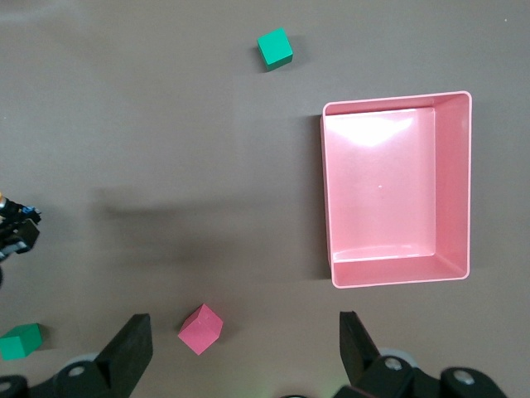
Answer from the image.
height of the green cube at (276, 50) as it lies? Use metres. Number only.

0.043

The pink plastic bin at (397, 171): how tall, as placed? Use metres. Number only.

0.084

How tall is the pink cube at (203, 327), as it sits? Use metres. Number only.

0.063

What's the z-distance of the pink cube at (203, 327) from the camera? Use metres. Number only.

0.629

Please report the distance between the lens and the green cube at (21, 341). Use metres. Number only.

0.657

